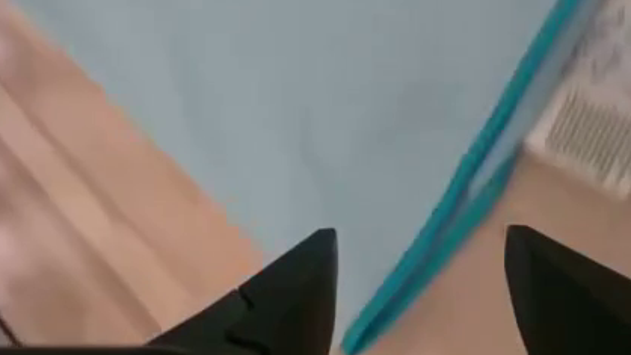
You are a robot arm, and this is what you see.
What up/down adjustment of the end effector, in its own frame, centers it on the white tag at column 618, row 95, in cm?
up 2.4
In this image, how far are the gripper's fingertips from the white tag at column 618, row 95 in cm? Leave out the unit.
8.2
